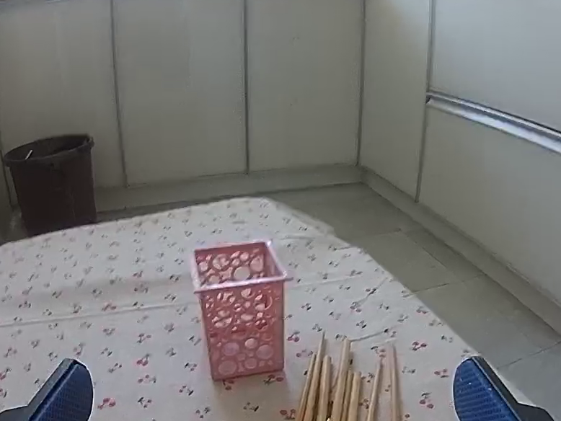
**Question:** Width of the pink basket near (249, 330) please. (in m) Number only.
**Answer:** 0.068

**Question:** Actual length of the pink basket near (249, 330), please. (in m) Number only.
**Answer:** 0.119

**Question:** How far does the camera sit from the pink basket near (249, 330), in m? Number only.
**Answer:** 0.372

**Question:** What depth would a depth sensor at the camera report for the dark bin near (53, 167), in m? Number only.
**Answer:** 1.001

